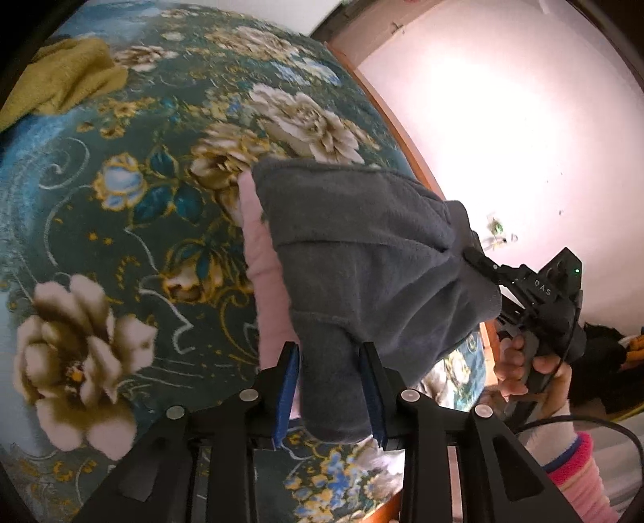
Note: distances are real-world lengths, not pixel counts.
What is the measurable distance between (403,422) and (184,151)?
0.34 m

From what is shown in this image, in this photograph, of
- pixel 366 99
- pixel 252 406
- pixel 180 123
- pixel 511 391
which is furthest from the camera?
pixel 366 99

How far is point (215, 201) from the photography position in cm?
24.9

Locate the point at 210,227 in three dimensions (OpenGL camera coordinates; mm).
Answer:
(-121, 57, -235)

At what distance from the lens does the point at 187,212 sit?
0.22 meters

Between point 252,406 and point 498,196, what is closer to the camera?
point 252,406

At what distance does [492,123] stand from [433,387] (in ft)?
5.61

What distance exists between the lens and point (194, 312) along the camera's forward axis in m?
0.20

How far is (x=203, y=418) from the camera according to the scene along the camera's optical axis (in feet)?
0.21

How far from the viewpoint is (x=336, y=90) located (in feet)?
1.95

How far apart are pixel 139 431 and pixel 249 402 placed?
162 millimetres

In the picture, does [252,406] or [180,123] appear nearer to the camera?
[252,406]

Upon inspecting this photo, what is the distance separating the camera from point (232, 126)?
0.30 meters

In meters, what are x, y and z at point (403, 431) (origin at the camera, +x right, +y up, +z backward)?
(0.024, -0.046, -0.064)

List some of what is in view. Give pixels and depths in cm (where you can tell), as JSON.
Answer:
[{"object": "mustard garment", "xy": [60, 81]}, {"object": "grey garment", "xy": [362, 258], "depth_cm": 14.5}, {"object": "bedspread", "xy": [133, 225], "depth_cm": 18.3}]

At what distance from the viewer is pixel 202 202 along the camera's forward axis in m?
0.24

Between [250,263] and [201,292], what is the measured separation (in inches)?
2.13

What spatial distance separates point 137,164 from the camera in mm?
199
